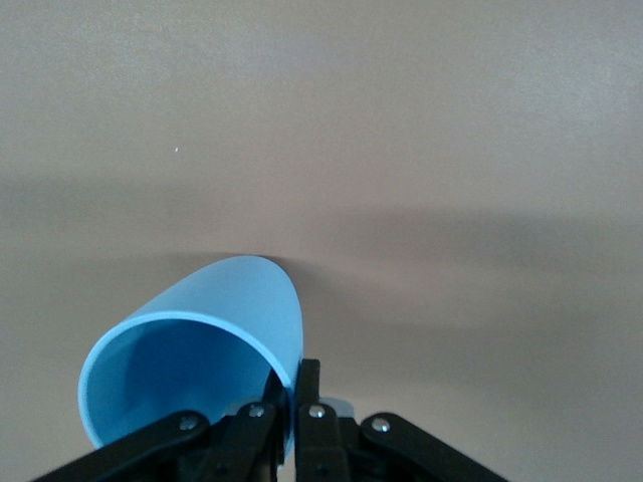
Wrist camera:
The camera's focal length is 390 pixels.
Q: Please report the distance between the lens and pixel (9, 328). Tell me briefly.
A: 24.5 cm from the camera.
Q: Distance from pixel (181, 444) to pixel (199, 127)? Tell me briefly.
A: Around 16.2 cm, point to point.
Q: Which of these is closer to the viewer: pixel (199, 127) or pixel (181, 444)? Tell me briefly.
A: Pixel (181, 444) sits closer.
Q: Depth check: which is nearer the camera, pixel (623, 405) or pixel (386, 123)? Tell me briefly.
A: Pixel (386, 123) is nearer.
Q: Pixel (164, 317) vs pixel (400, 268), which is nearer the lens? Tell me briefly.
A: Pixel (164, 317) is nearer the lens.
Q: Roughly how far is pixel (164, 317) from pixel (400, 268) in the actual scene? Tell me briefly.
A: My estimate is 14.4 cm.
